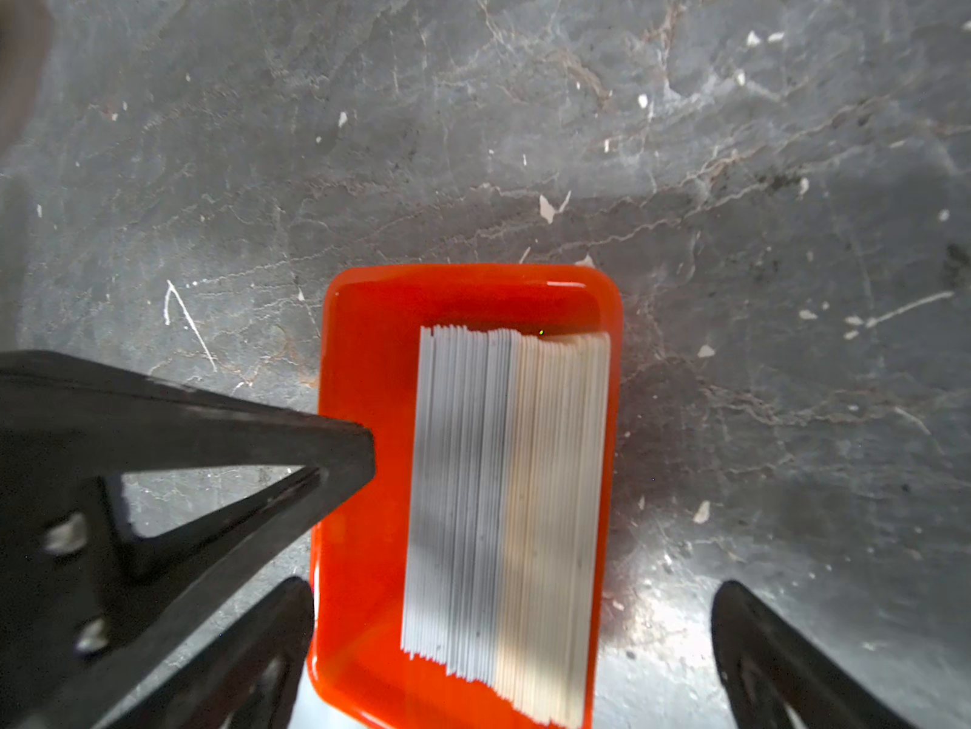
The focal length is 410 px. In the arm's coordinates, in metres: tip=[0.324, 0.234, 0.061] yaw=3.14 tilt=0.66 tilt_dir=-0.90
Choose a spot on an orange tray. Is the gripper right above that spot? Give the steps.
Orange tray: at (395, 692)
Spot straight below the gripper: (517, 588)
Gap right in the image ≈ -0.049 m
Gap up in the image ≈ -0.046 m
Image right, in the arm's axes = (cos(yaw), sin(yaw)) = (cos(3.14), sin(3.14)) = (-1.000, 0.002)
Image up, in the arm's axes = (-sin(yaw), cos(yaw)) = (-0.002, -1.000)
Move = gap right × image right + gap up × image up = -0.049 × (-1.000, 0.002) + (-0.046) × (-0.002, -1.000) = (0.049, 0.046) m
New position = tip + move = (0.324, 0.234) + (0.049, 0.046) = (0.373, 0.280) m
Length of the move = √(0.049² + 0.046²) = 0.067 m
Lined up (within 0.02 m)? 0.067 ≥ 0.02, so no
